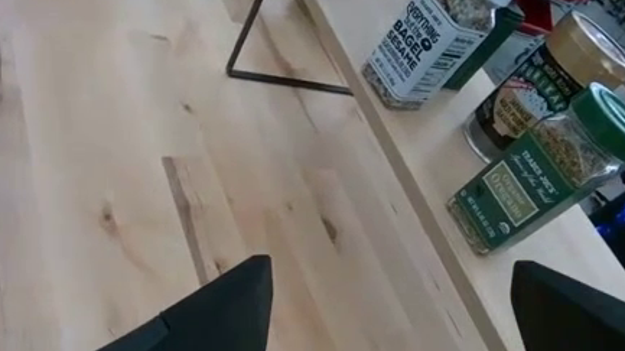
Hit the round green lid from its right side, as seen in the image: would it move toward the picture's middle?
yes
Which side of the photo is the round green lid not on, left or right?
left
